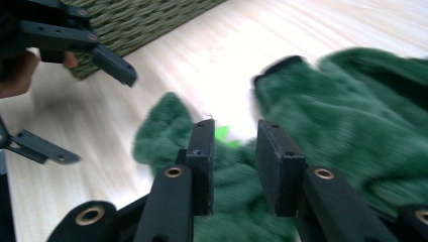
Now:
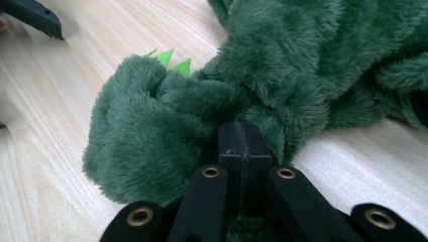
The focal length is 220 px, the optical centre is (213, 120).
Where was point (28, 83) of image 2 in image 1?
[103, 141]
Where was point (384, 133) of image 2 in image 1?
hidden
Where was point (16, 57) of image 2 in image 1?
[94, 117]
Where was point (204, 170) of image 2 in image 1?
on the gripper
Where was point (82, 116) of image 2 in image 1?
[145, 177]
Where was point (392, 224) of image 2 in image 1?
on the gripper
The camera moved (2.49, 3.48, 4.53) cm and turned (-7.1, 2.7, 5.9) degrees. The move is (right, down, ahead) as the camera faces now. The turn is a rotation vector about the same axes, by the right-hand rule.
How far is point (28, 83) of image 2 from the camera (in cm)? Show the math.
In image 1: (103, 141)
Lens distortion: small
Without the rotation = (103, 141) rotated by (7.1, -2.7, -5.9) degrees = (92, 126)
Shift in x = 92 - 28 = 64 px
Pixels from centre = 92 - 213 = -121 px
Depth = (focal length * move right - pixels from centre * move ahead) / shift = (220 * 2.49 - (-121) * 4.53) / 64 = (547.8 - (-548.13)) / 64 = 1095.93 / 64 = 17.1 cm
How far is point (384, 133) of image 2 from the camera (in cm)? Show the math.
In image 1: hidden, so can't triangulate
Depth by eye ~ 11.4 cm
